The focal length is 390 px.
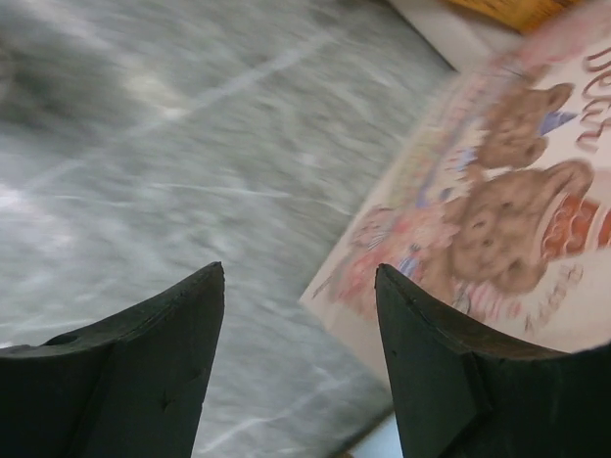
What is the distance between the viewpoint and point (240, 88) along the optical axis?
0.26 meters

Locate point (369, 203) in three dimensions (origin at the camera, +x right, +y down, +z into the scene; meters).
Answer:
(0.048, -0.019, 0.287)

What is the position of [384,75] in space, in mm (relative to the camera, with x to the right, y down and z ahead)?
(59, -116, 287)

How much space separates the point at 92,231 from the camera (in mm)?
251

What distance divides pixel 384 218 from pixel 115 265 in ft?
0.59

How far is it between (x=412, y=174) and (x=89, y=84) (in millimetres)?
216

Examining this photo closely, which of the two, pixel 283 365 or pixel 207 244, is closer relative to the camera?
pixel 207 244

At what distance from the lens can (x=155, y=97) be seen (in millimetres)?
252

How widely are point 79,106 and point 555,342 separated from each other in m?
0.28

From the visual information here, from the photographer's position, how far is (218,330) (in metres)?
0.14

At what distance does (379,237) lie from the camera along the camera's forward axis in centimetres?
24.6

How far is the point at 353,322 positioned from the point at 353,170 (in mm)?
118

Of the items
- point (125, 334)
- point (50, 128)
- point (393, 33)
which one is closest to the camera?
point (125, 334)

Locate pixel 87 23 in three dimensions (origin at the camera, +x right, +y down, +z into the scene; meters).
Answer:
(-0.136, -0.128, 0.239)

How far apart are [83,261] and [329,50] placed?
0.728 feet

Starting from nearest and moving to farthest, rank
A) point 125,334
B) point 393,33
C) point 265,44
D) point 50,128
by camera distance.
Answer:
point 125,334, point 50,128, point 265,44, point 393,33

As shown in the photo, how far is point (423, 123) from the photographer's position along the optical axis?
292 millimetres

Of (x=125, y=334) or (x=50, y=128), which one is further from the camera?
(x=50, y=128)

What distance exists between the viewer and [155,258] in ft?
0.86

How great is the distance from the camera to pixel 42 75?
236 millimetres

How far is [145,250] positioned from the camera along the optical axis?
25.9 cm

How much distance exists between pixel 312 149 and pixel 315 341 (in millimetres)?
144

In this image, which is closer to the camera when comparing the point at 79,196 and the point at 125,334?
the point at 125,334
